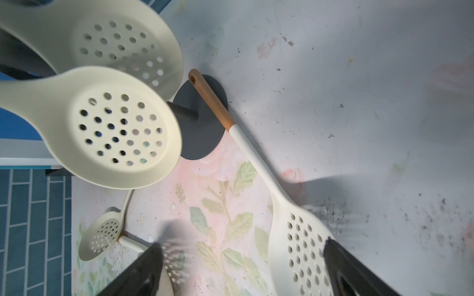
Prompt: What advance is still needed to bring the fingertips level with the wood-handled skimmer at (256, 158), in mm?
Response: 130 mm.

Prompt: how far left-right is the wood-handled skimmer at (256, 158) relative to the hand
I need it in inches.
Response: Right 0.8 in.

